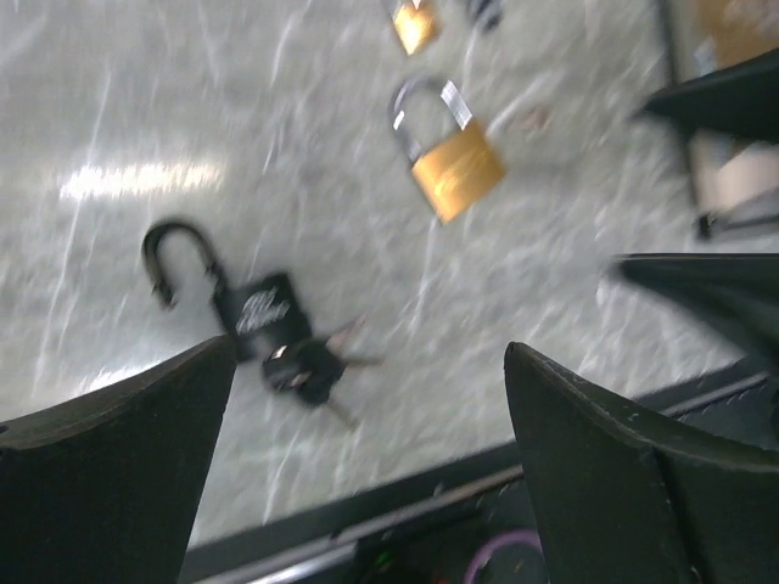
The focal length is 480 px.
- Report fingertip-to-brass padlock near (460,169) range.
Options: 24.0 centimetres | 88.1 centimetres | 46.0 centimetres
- 24.0 centimetres
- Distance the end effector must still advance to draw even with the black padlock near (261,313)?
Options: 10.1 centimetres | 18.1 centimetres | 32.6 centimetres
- 10.1 centimetres
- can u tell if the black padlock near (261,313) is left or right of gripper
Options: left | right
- left
